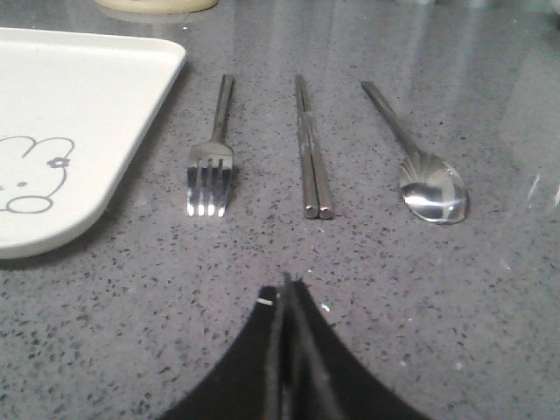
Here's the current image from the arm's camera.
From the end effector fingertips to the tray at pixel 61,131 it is 21.4 cm.
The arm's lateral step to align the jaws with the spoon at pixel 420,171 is 7.9 cm right.
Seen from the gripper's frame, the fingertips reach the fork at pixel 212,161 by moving 3.8 cm left, 1.0 cm up and 12.1 cm forward.
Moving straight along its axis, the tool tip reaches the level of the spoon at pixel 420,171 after 14.5 cm.
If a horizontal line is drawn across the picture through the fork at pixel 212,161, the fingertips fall below it.
